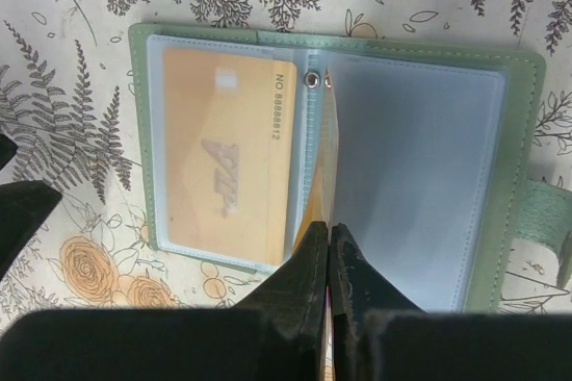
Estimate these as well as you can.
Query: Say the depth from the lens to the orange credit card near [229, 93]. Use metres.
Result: Around 0.180 metres.
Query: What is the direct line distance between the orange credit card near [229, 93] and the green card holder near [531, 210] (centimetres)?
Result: I'd say 12.3 centimetres.
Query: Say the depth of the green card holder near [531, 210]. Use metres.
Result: Depth: 0.158 metres.
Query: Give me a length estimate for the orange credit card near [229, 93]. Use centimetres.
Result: It's about 8.9 centimetres long.
